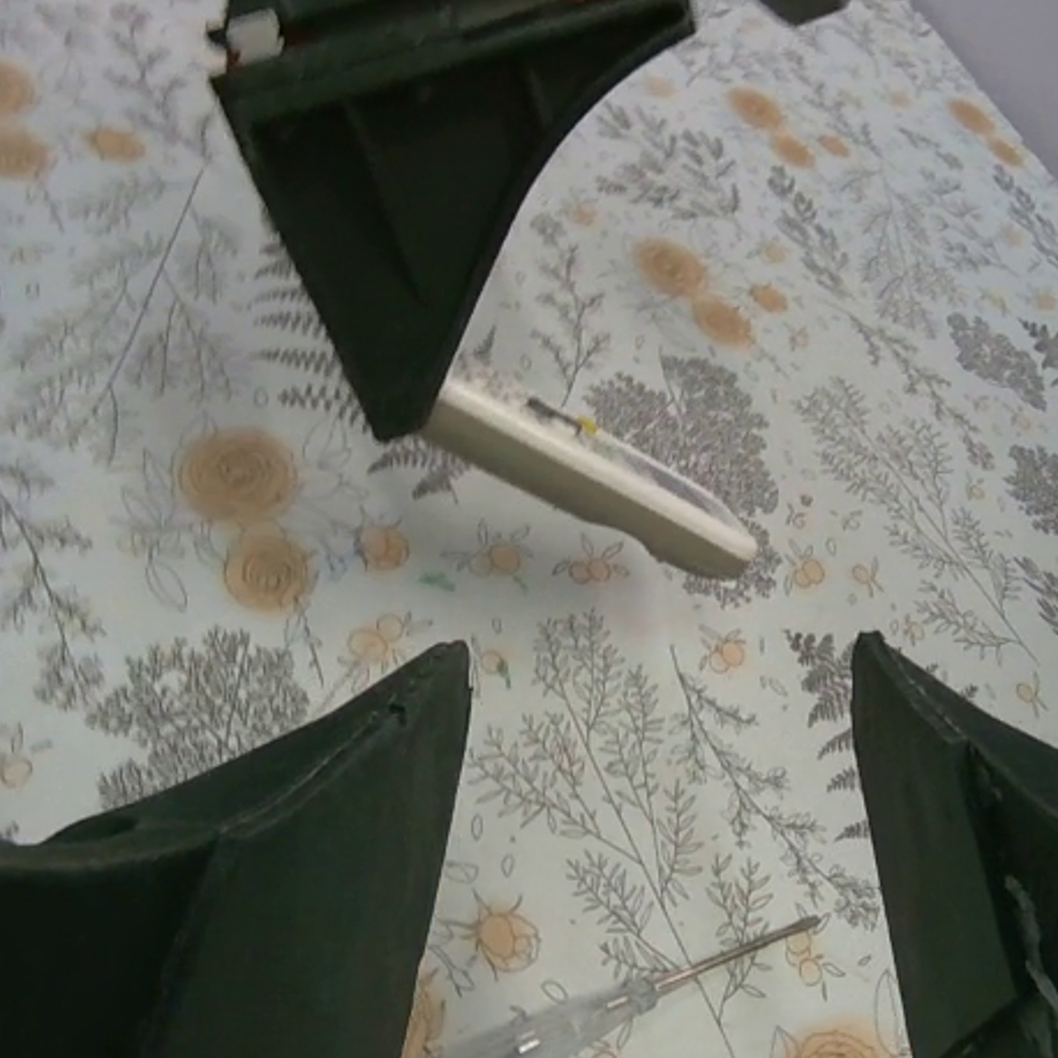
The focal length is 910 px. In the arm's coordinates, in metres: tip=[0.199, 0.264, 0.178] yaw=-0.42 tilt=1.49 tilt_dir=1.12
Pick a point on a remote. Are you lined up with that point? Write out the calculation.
Remote: at (599, 472)
Where the gripper would land if lowered straight down: (481, 897)
Error right in the picture ≈ 0.003 m
Error up in the picture ≈ 0.090 m
Picture right, in the arm's axes = (cos(yaw), sin(yaw)) = (cos(-0.42), sin(-0.42)) = (0.913, -0.408)
Picture up, in the arm's axes = (-sin(yaw), cos(yaw)) = (0.408, 0.913)
Move = error right · picture right + error up · picture up = 0.003 · (0.913, -0.408) + 0.090 · (0.408, 0.913) = (0.039, 0.081) m
New position = tip + move = (0.199, 0.264) + (0.039, 0.081) = (0.238, 0.345) m
Length of the move = √(0.039² + 0.081²) = 0.090 m
Lined up (within 0.02 m)? 0.090 ≥ 0.02, so no
